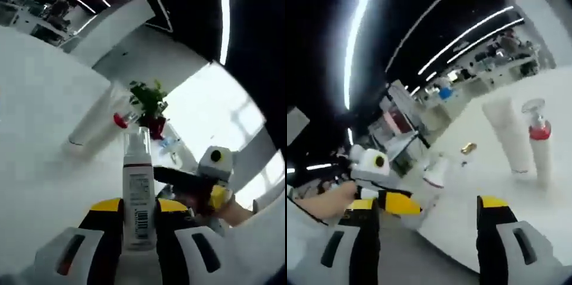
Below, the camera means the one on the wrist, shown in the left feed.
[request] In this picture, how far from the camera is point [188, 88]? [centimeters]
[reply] 232.4 centimeters
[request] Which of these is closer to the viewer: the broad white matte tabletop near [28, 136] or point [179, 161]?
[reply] the broad white matte tabletop near [28, 136]
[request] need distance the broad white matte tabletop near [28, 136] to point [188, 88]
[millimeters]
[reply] 2690 millimeters
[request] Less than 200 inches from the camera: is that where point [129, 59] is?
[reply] yes
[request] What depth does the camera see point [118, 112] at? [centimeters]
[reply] 27.5 centimeters
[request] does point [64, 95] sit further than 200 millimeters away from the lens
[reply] yes
